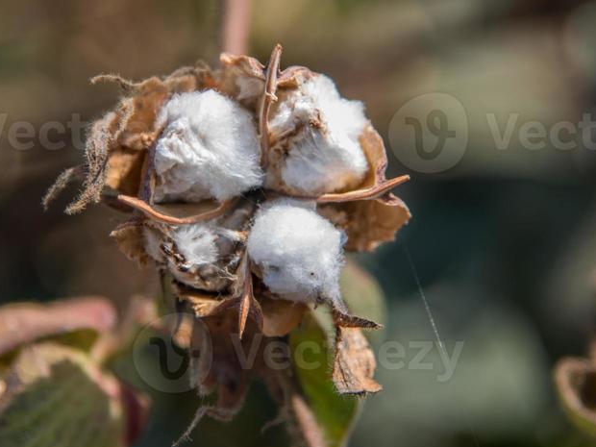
The thorny dried husk at <227, 221> — how wide is it in reality? Tell me briefly.

To fit around the thorny dried husk at <227, 221>, the fingers should spread 0.056 m.

